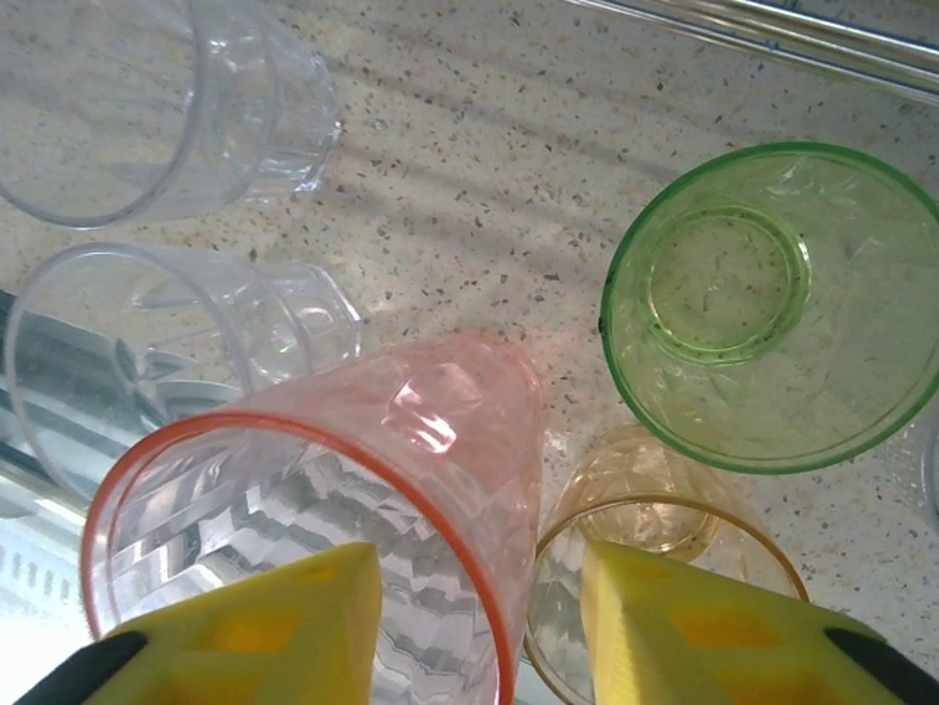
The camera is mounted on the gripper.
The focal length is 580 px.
Operator: How far does the green cup sit from the gripper fingertips? Measure in mm. Leave out the unit.
Robot: 152
